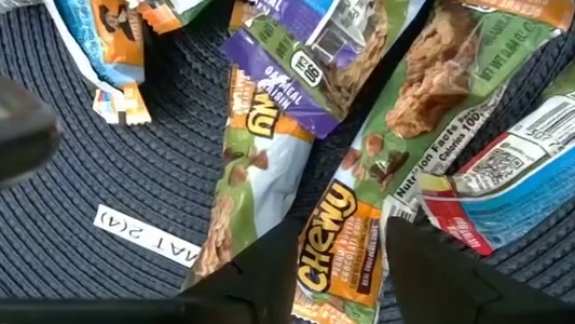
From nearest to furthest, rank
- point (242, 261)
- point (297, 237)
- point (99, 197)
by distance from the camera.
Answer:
point (242, 261), point (297, 237), point (99, 197)

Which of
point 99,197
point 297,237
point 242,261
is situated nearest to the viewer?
point 242,261

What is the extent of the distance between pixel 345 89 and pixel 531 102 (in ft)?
0.217

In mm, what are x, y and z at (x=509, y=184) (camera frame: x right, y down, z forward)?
(64, 6, 95)

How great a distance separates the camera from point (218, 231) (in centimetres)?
11.5

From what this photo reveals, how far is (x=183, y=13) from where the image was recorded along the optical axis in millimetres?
122

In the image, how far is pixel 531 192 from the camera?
0.306ft

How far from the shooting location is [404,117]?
0.346 feet

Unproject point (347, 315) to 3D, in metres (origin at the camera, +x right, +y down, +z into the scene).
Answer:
(0.019, 0.047, 0.105)

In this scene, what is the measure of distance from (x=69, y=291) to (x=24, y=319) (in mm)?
140

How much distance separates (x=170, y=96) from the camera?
5.72 inches

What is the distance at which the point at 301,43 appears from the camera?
10.6 cm

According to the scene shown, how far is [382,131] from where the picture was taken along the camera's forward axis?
4.18 inches

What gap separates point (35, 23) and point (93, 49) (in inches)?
2.57

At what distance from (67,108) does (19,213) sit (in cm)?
5.1

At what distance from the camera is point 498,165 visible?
97 mm

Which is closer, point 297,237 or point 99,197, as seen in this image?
point 297,237

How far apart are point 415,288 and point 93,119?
0.142 metres

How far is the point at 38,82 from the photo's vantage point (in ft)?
0.524

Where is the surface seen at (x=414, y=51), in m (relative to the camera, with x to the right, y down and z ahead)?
(0.040, -0.035, 0.108)

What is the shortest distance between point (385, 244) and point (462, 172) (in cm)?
3.2

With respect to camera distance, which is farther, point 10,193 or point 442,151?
point 10,193

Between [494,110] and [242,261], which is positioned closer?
[242,261]
